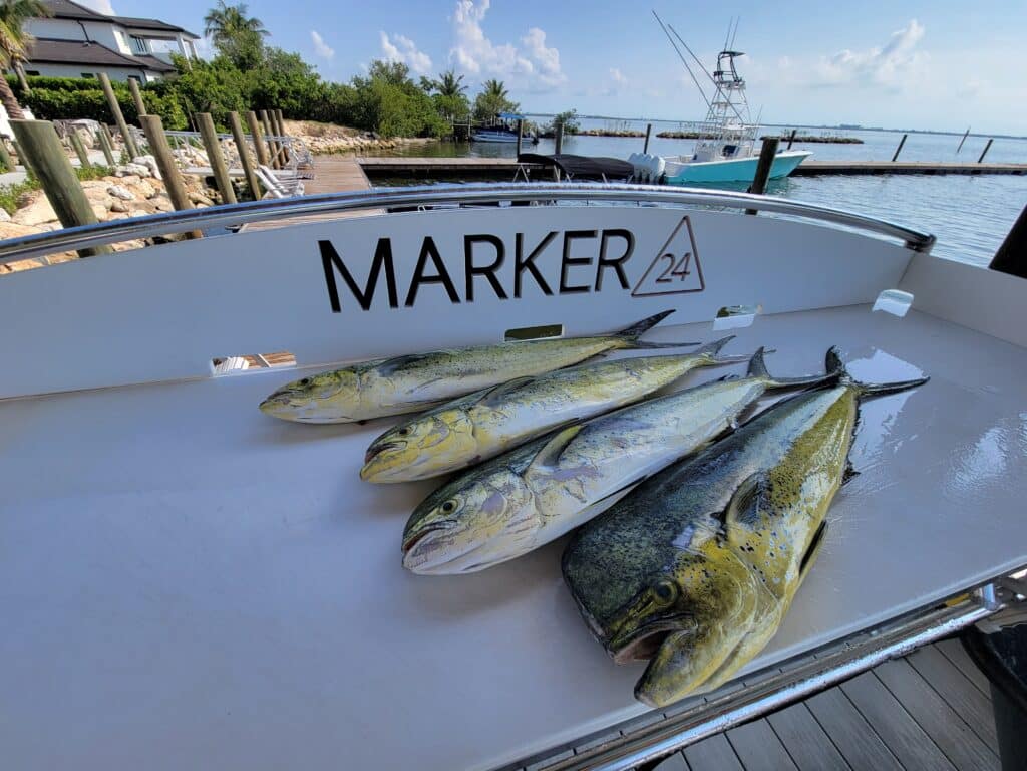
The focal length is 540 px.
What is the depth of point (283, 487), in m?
2.519
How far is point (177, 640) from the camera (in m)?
1.953
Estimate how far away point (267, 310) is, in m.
3.119
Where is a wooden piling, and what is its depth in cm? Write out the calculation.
Location: (56, 176)
Endpoints: (26, 120), (98, 253)
Apparent span = sqrt((98 - 26)^2 + (253 - 120)^2) = 151 px
Physical span ≈ 123.6 cm
Distance from the camera = focal length * physical span / apparent span = 540 * 123.6 / 151 = 442.0 cm
